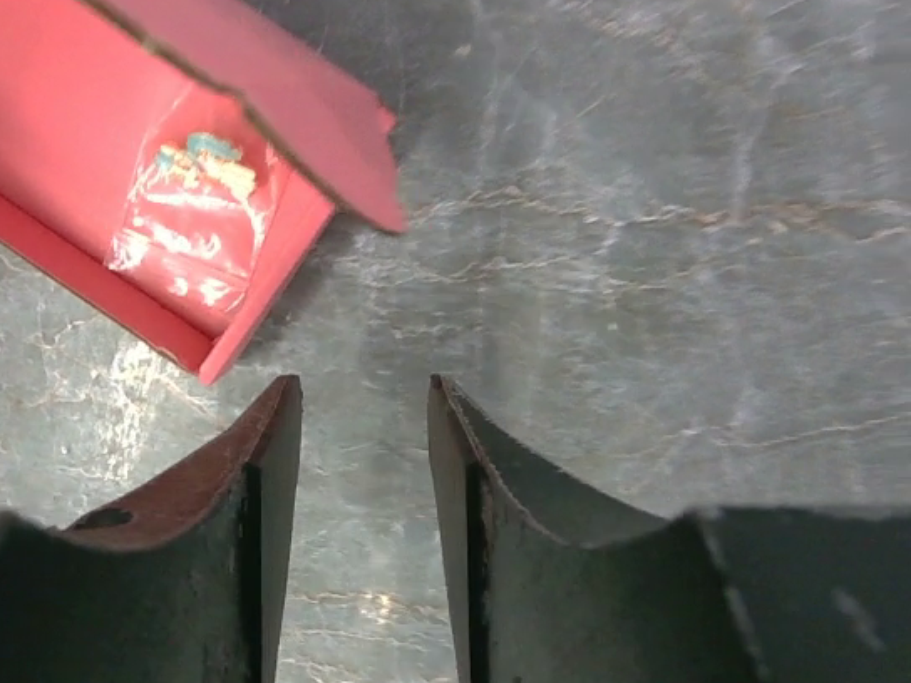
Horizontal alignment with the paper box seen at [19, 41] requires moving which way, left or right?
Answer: Left.
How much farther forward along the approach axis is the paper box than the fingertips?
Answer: About 9.1 cm.
